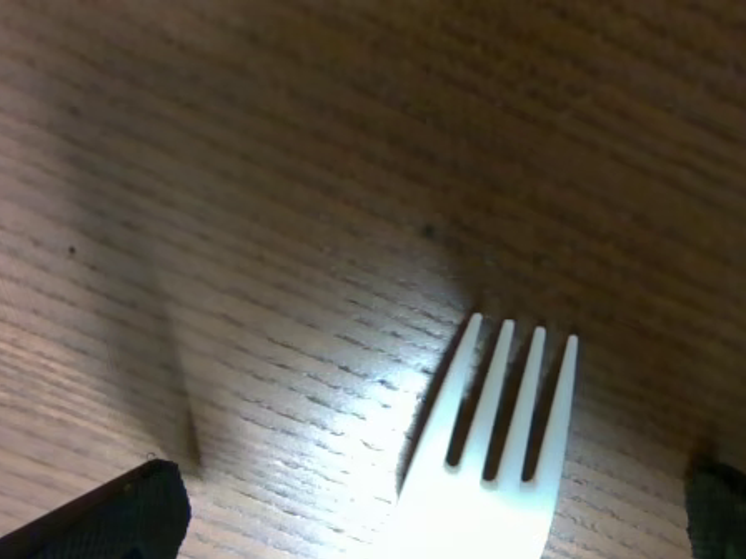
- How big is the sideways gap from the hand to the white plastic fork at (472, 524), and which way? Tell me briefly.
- Looks like 0.9 cm to the right.
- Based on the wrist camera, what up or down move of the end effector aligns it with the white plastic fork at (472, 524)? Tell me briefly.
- Roughly 0.8 cm down.
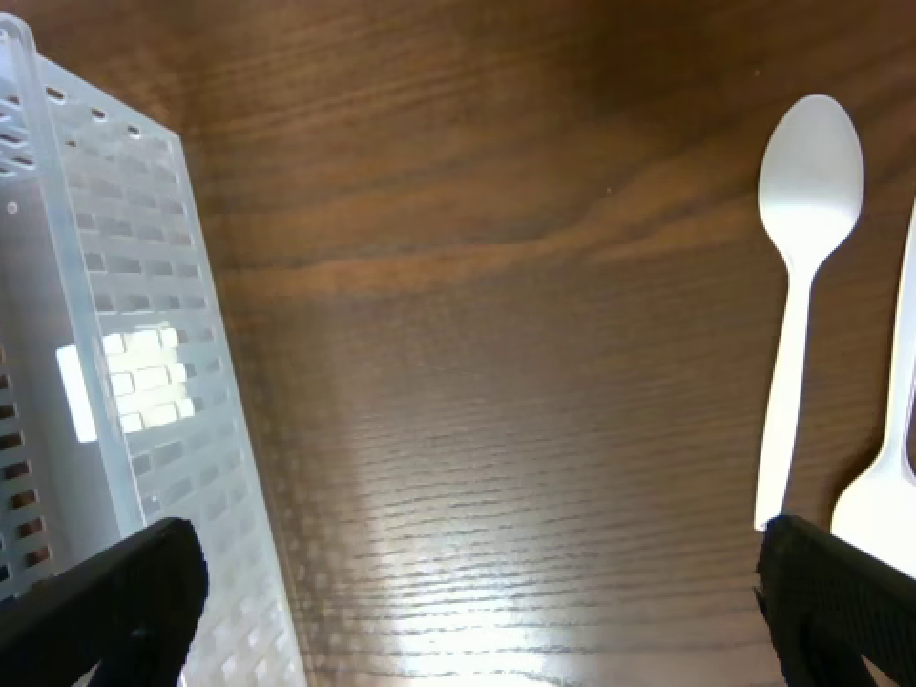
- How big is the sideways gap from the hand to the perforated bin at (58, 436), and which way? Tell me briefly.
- Looks like 19.3 cm to the left.
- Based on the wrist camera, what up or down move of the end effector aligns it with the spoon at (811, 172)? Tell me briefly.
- Roughly 3.3 cm up.
